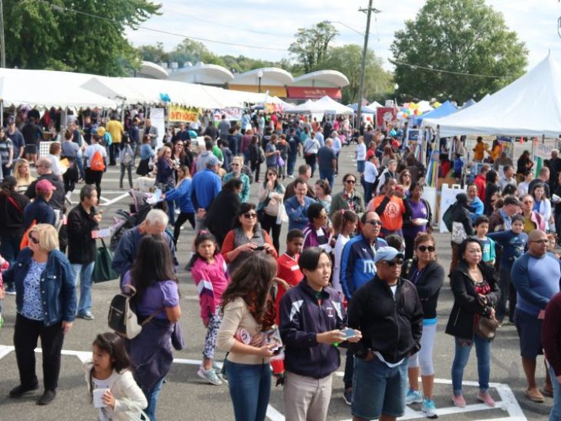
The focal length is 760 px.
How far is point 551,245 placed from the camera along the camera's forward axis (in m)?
8.08

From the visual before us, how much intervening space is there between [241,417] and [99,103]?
1961 cm

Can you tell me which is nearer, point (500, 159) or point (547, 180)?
point (547, 180)

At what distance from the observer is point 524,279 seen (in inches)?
274

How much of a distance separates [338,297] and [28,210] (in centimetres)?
516

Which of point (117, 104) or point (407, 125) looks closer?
point (117, 104)

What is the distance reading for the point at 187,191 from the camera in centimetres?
1200

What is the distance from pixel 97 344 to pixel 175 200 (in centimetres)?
934

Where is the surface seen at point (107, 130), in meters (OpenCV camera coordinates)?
(-5.77, -2.65, 25.28)

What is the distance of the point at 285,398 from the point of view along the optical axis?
4918 millimetres

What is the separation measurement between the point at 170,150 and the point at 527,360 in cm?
1009

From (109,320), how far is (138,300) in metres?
0.24

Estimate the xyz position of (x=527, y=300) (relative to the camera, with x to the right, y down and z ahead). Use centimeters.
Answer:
(226, 82, 691)

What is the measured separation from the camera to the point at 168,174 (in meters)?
15.5

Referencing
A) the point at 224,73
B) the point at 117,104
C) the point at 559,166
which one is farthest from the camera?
the point at 224,73

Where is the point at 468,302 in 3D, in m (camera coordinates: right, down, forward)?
(1.62, 0.79, 6.52)

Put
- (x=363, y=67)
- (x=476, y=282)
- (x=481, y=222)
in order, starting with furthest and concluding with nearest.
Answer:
(x=363, y=67)
(x=481, y=222)
(x=476, y=282)

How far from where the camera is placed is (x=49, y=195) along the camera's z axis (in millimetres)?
8960

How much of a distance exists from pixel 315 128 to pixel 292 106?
14.4m

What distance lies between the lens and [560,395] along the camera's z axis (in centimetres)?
555

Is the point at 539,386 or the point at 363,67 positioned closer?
the point at 539,386

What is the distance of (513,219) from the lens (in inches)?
356

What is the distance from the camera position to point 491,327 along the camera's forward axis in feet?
21.8
